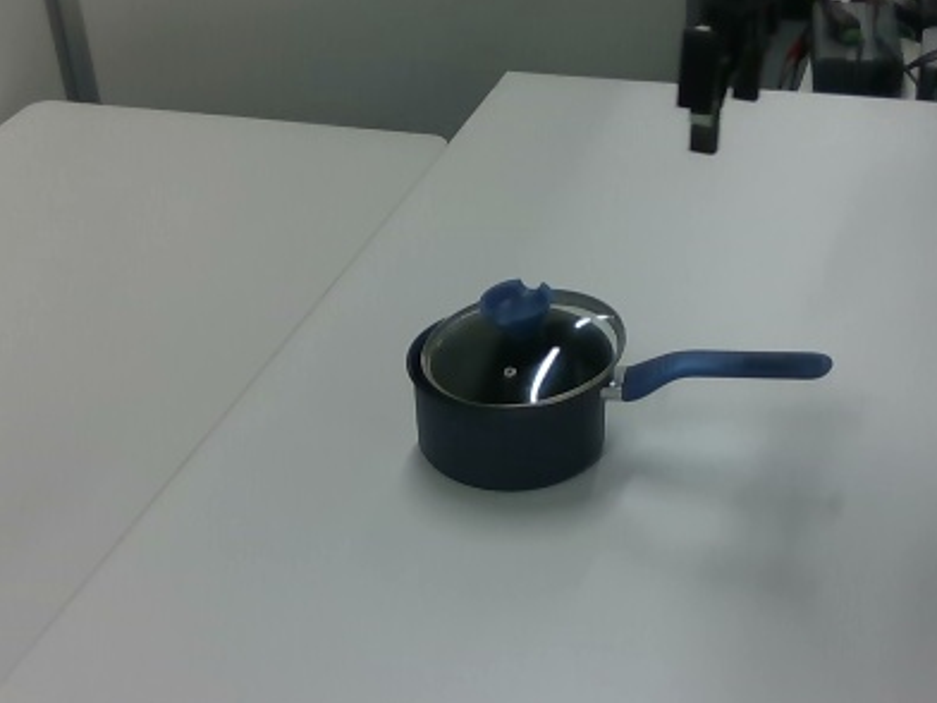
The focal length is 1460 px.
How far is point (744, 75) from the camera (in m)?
1.140
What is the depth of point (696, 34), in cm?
101.8
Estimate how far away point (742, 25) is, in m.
1.049
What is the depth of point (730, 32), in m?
1.037
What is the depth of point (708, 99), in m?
1.036
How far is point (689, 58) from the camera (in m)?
1.028
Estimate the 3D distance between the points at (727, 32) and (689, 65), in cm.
3.8
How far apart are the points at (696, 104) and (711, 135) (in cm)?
4.3
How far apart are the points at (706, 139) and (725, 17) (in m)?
0.089
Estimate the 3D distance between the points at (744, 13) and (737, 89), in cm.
10.3
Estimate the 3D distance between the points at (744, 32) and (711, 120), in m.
0.065
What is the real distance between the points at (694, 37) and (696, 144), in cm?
8.9
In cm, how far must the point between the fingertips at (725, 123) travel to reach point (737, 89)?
4.4
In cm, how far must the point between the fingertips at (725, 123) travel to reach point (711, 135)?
5.3
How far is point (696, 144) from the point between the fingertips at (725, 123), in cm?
5.8
